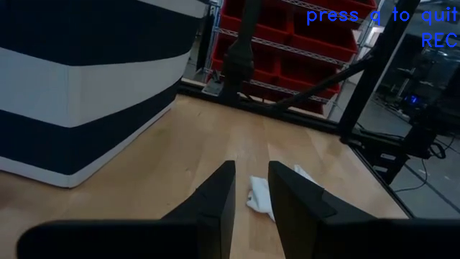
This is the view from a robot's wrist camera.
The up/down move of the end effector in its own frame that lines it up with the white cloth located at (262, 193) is 0.146 metres down.
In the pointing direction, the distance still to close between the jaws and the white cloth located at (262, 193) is 0.193 metres.
